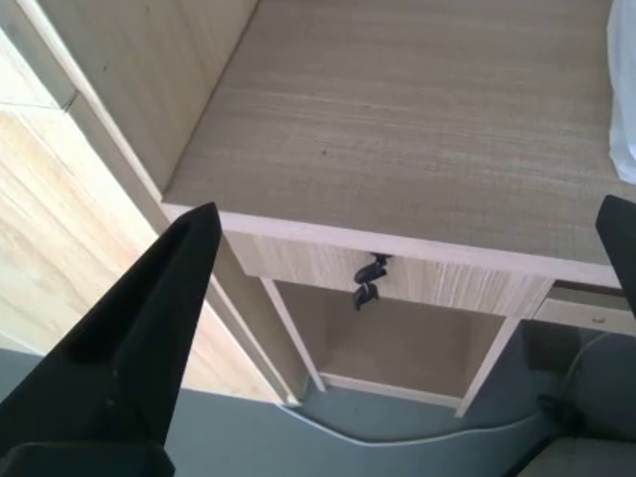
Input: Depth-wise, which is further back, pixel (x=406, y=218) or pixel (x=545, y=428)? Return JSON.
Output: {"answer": "pixel (x=545, y=428)"}
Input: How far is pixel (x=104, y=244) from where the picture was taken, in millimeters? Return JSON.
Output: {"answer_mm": 460}
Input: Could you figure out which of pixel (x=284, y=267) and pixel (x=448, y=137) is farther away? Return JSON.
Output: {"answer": "pixel (x=284, y=267)"}
